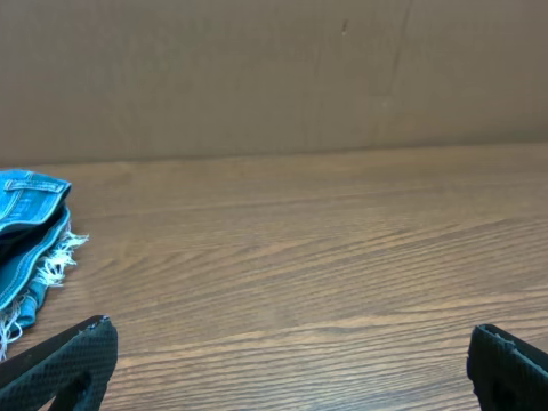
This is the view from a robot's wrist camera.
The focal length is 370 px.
**Along the approach vector, what's the offset from the TCP to the denim shorts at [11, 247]? No need to be exact. Write numbers in words.**
Twenty centimetres.

**what's the side-to-side gap from the fingers to the denim shorts
No need to be exact. Write numbers in words.**
Twenty-four centimetres to the left.

